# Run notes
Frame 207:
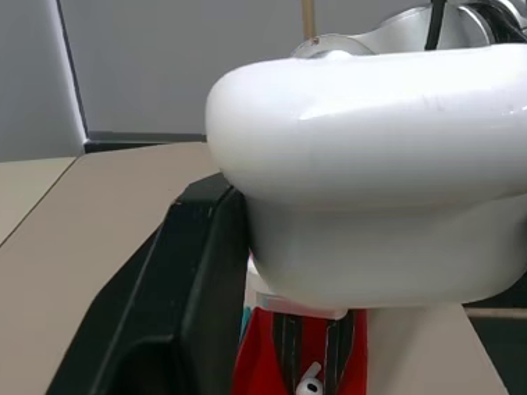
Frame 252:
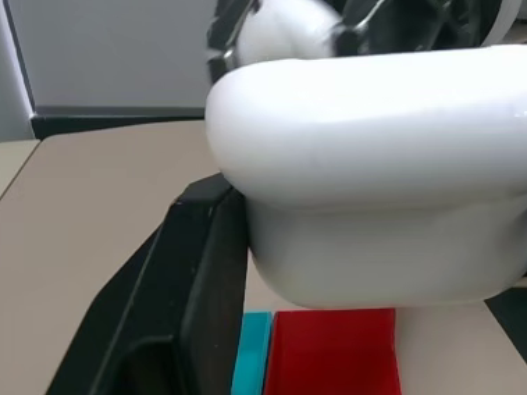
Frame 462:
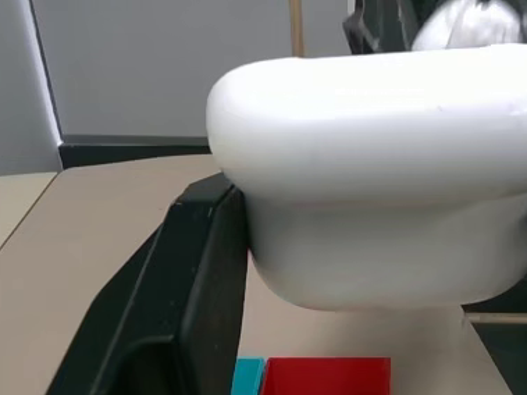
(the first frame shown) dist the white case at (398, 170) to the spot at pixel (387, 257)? 0.8 in
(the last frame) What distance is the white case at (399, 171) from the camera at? 2.9 in
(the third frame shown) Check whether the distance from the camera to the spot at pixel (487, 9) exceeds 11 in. no
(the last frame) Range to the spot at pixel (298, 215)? 3.4 in
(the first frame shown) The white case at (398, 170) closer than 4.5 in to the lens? yes
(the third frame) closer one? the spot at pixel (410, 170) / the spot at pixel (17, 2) the spot at pixel (410, 170)
